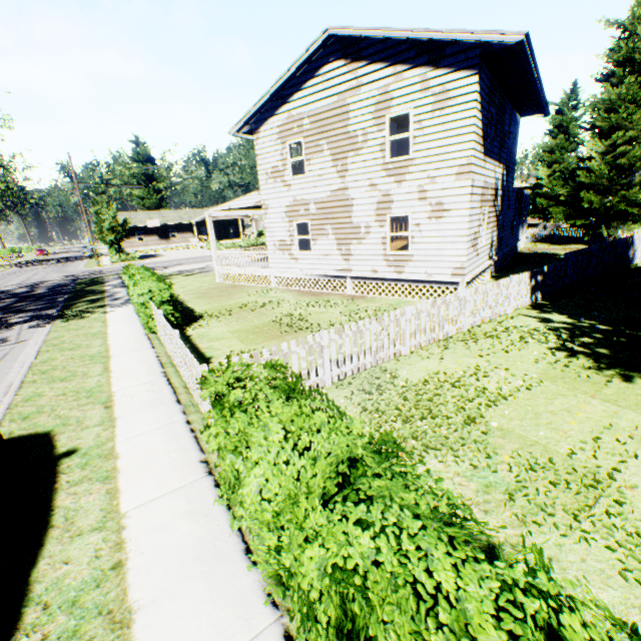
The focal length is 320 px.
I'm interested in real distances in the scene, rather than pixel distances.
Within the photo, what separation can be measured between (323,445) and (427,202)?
37.3 feet

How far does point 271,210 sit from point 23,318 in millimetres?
12977

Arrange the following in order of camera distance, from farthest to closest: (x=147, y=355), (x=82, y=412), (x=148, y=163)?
(x=148, y=163) → (x=147, y=355) → (x=82, y=412)

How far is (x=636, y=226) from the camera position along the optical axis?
23594mm

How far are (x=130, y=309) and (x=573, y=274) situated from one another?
1937cm

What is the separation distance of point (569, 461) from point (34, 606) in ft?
21.6

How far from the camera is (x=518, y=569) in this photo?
65.7 inches

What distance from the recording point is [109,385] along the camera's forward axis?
7680 mm

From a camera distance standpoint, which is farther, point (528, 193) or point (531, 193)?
point (531, 193)

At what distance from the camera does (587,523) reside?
12.1 ft

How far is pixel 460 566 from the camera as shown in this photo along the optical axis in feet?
5.78

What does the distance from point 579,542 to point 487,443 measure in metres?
1.61

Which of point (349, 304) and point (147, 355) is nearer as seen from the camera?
point (147, 355)

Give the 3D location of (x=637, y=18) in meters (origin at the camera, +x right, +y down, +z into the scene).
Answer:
(20.38, -19.42, 20.61)

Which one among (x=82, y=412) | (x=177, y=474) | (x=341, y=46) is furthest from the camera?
(x=341, y=46)

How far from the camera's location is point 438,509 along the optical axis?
2436mm

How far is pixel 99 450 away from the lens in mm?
5383

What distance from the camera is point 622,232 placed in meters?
23.0

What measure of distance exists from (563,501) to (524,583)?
2.99m

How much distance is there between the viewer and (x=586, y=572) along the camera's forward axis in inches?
126

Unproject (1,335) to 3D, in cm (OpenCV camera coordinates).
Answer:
(-1283, 58, 1289)

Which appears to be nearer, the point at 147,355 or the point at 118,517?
the point at 118,517

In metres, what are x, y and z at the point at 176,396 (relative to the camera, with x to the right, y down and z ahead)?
(-3.12, 1.64, 6.95)
